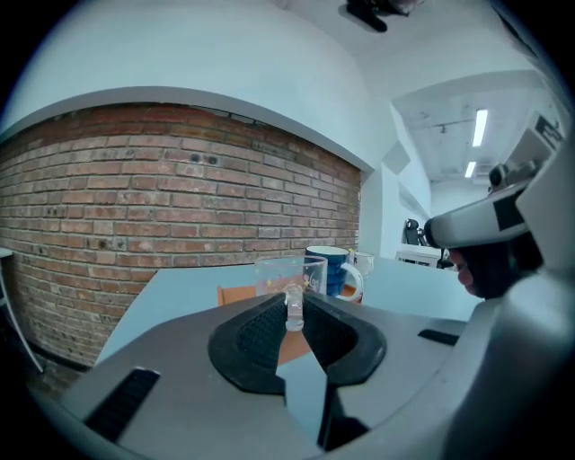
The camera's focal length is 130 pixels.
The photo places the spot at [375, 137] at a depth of 86.3 centimeters.
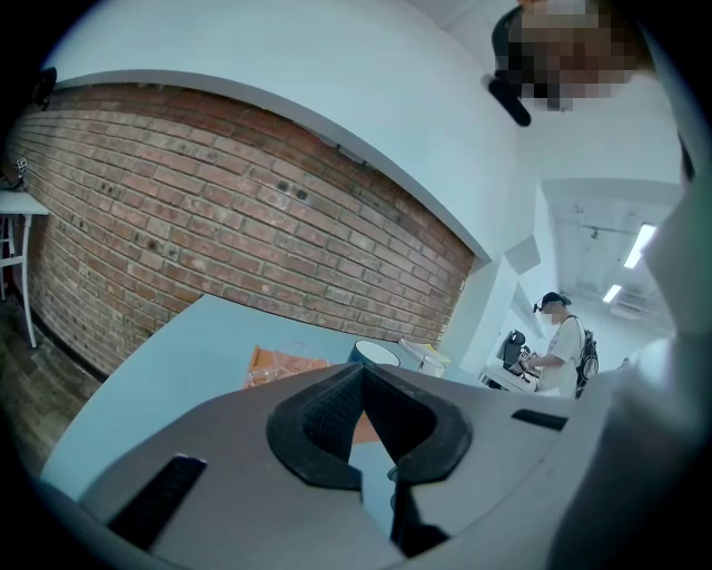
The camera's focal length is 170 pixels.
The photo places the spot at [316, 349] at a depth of 48.1 centimeters.
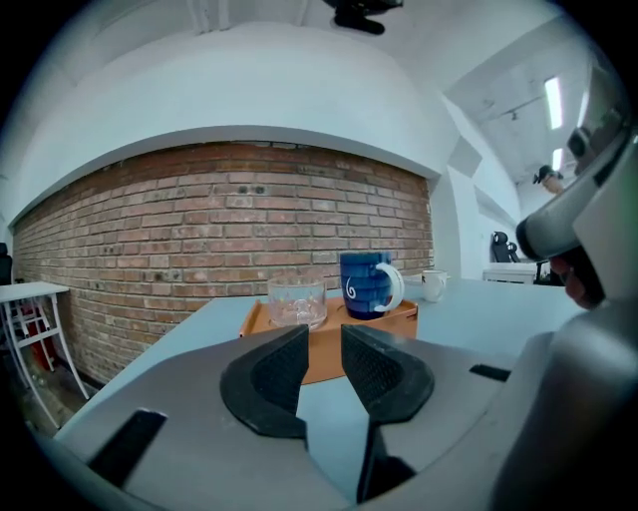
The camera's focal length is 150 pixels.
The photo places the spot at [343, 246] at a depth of 67.3 centimeters.
